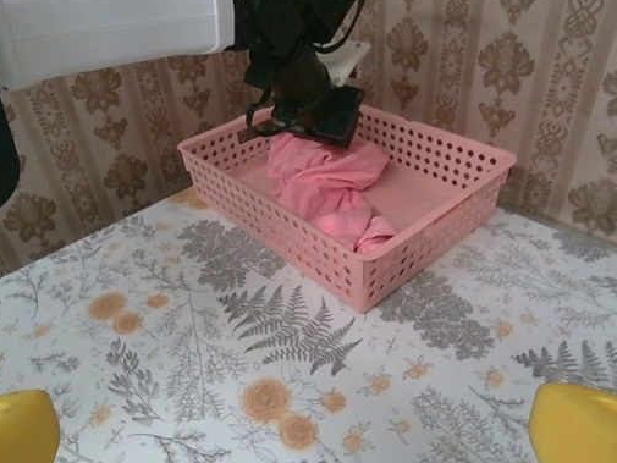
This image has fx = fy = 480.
Guess how far the surface at (616, 337) is from the lens. Answer: 43.2 cm.
Give me the depth of the pink shirt @ (328, 187). Answer: 60.6 cm.
Estimate how far from the lens the surface at (555, 436) is. Answer: 8.9 cm.
Are the camera and the surface at (253, 436) separated by more than 20 cm? True or false? Answer: True.
depth of the surface at (307, 343) Answer: 44.6 cm.
At what distance from the camera does the surface at (75, 115) appear? Answer: 60.8 cm.
